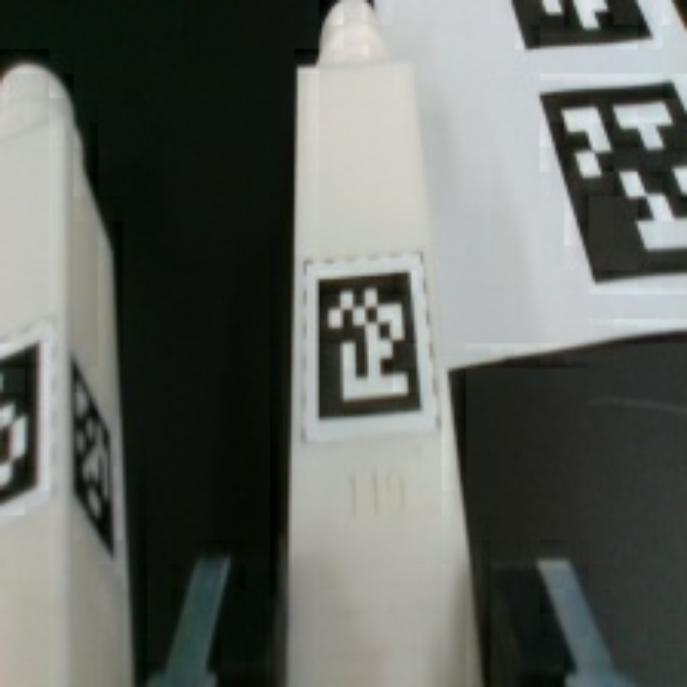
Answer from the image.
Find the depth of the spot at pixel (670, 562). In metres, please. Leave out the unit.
0.110
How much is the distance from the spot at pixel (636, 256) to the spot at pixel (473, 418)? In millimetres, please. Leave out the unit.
59
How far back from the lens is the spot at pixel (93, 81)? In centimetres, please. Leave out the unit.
17.7
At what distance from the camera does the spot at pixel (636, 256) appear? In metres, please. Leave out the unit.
0.141
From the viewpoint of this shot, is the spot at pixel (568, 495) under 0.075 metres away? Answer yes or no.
no
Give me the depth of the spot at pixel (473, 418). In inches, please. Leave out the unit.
4.9
